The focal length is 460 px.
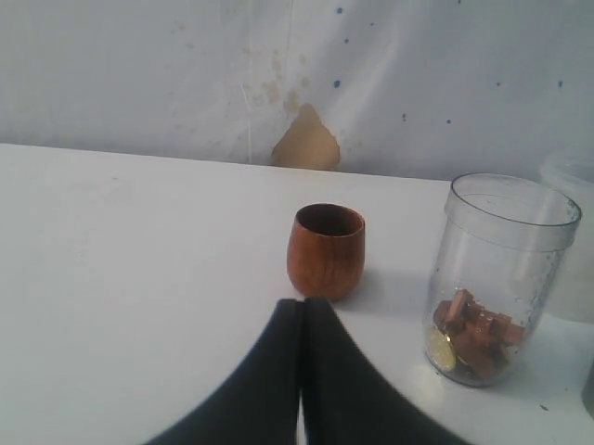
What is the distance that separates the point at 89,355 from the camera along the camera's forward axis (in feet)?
1.15

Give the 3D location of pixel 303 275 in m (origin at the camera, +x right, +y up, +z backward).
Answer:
(0.007, -0.067, -0.416)

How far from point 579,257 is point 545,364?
0.11 m

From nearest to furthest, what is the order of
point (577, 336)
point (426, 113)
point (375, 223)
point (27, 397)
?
1. point (27, 397)
2. point (577, 336)
3. point (375, 223)
4. point (426, 113)

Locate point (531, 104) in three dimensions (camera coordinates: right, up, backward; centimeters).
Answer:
(36.7, 15.3, -71.9)

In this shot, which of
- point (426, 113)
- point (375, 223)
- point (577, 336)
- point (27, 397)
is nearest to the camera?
point (27, 397)

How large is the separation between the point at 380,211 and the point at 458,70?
0.26 metres

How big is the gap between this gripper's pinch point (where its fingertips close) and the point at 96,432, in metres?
0.24

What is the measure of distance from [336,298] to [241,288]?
0.302 feet

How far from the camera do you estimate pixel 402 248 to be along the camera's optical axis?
54.2 cm

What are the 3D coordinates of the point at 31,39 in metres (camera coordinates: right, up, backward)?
(-0.404, 0.249, -0.704)

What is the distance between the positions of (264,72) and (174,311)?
43.3 cm

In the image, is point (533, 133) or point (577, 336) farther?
point (533, 133)

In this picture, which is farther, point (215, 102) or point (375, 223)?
point (215, 102)

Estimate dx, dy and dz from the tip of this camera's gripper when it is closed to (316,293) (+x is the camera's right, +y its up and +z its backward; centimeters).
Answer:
(1.7, -5.2, -30.1)

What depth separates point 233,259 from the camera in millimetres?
492

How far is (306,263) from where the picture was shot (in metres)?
0.41

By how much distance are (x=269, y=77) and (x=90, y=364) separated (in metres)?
0.50

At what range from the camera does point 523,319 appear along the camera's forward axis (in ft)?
1.02

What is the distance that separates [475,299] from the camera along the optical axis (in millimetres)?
313

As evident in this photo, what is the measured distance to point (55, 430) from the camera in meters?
0.29

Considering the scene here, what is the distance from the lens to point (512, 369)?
0.38 m

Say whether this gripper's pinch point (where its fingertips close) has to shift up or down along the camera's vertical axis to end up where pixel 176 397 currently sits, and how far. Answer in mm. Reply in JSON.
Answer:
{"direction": "down", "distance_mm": 105}

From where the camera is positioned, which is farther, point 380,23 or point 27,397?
point 380,23

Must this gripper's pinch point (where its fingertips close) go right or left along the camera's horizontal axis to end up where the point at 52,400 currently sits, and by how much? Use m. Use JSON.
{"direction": "left", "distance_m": 0.166}

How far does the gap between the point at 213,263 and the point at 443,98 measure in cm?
45.8

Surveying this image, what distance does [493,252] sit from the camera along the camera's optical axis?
0.29 metres
